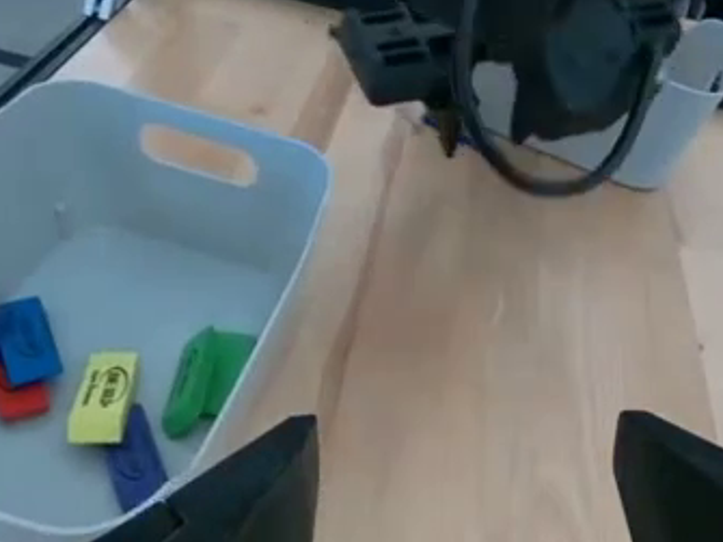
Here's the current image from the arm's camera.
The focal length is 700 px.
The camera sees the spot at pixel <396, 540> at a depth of 26.9 centimetres.
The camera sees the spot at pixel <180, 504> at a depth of 7.3 centimetres.
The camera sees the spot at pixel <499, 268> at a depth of 39.7 centimetres.
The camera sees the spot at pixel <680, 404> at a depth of 34.2 centimetres.
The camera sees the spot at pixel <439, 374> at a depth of 33.4 centimetres.
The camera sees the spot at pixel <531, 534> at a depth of 27.9 centimetres.
